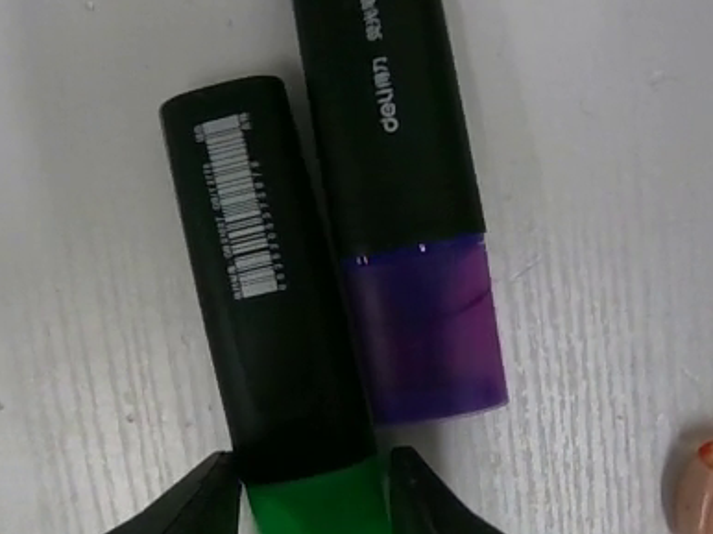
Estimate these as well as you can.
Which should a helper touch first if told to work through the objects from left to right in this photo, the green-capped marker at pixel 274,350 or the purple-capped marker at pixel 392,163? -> The green-capped marker.
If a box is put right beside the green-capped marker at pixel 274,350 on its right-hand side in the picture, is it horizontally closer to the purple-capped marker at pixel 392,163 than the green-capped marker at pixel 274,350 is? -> Yes.
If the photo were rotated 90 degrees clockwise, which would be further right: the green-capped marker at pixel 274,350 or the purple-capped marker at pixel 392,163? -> The purple-capped marker.
